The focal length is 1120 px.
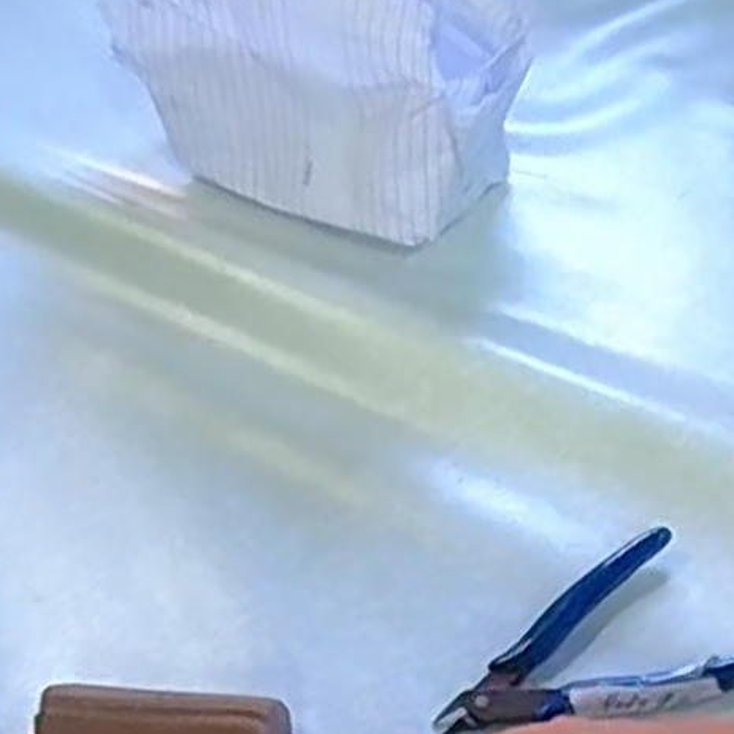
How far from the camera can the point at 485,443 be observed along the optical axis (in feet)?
1.639

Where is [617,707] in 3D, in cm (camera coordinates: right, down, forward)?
(9.0, 12.2, 40.2)

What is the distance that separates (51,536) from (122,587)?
0.047 metres

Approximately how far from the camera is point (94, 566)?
18.96 inches

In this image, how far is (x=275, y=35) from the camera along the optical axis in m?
0.569

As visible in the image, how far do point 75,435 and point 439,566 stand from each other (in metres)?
0.191

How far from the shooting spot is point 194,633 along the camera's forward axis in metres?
0.452

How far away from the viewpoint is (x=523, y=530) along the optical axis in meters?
0.471

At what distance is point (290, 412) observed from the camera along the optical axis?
0.522 m

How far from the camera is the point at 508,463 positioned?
493 millimetres

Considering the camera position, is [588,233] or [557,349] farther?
[588,233]

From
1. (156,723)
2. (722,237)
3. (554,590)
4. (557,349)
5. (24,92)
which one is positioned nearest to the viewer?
(156,723)

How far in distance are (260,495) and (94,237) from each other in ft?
0.714

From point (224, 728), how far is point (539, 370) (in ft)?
0.732

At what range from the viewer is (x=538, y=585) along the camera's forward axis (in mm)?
449

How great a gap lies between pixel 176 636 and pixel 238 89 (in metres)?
0.301

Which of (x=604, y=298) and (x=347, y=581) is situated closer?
(x=347, y=581)

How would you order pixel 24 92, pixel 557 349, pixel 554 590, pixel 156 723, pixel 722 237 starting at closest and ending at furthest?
pixel 156 723, pixel 554 590, pixel 557 349, pixel 722 237, pixel 24 92

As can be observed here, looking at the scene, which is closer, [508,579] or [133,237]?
[508,579]

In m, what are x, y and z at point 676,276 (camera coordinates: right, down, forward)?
(0.160, -0.047, 0.579)

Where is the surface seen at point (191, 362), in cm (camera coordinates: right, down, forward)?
(-8.6, -0.2, 55.2)

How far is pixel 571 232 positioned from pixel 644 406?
139mm

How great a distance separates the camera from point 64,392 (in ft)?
1.827
